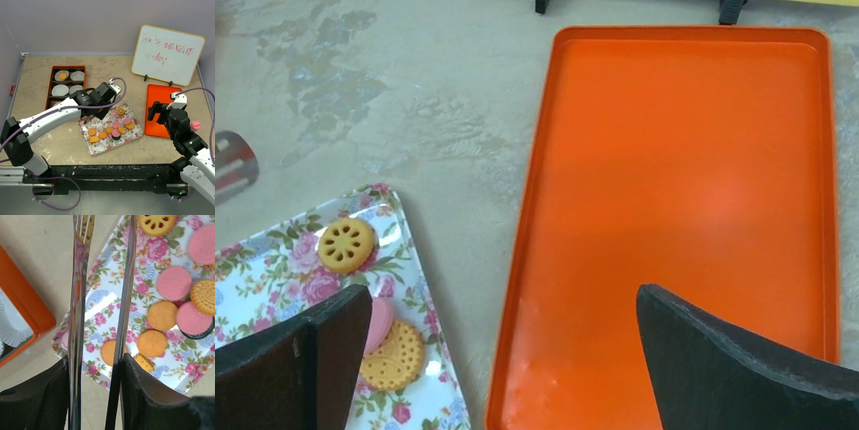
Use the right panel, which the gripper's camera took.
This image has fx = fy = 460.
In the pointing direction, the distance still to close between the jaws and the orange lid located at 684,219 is 12.9 cm.
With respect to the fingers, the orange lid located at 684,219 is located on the right.
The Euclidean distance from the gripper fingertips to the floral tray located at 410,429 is 19.8 cm.
